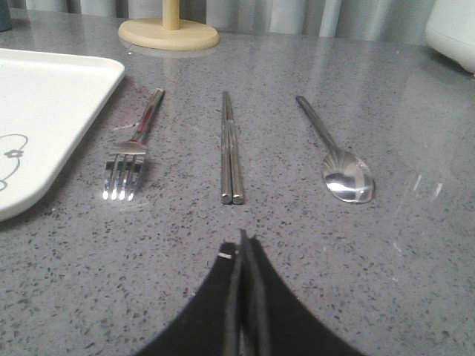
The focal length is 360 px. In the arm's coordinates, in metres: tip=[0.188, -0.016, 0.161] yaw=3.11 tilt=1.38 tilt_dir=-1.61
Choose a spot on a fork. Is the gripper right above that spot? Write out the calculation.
Fork: at (134, 148)
Going straight down, the gripper lands: below the image
Error right in the image ≈ -0.071 m
Error up in the image ≈ 0.139 m
Image right, in the arm's axes = (cos(yaw), sin(yaw)) = (cos(3.11), sin(3.11)) = (-1.000, 0.032)
Image up, in the arm's axes = (-sin(yaw), cos(yaw)) = (-0.032, -1.000)
Move = error right × image right + error up × image up = -0.071 × (-1.000, 0.032) + 0.139 × (-0.032, -1.000) = (0.067, -0.141) m
New position = tip + move = (0.188, -0.016) + (0.067, -0.141) = (0.255, -0.157) m
Distance to move = √(0.067² + (-0.141)²) = 0.156 m
Lined up (within 0.02 m)? 0.156 ≥ 0.02, so no
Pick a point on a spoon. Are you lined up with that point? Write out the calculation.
Spoon: at (338, 159)
Going straight down, the gripper lands: below the image
Error right in the image ≈ 0.080 m
Error up in the image ≈ 0.170 m
Image right, in the arm's axes = (cos(yaw), sin(yaw)) = (cos(3.11), sin(3.11)) = (-1.000, 0.032)
Image up, in the arm's axes = (-sin(yaw), cos(yaw)) = (-0.032, -1.000)
Move = error right × image right + error up × image up = 0.080 × (-1.000, 0.032) + 0.170 × (-0.032, -1.000) = (-0.085, -0.167) m
New position = tip + move = (0.188, -0.016) + (-0.085, -0.167) = (0.103, -0.183) m
Distance to move = √((-0.085)² + (-0.167)²) = 0.187 m
Lined up (within 0.02 m)? 0.187 ≥ 0.02, so no
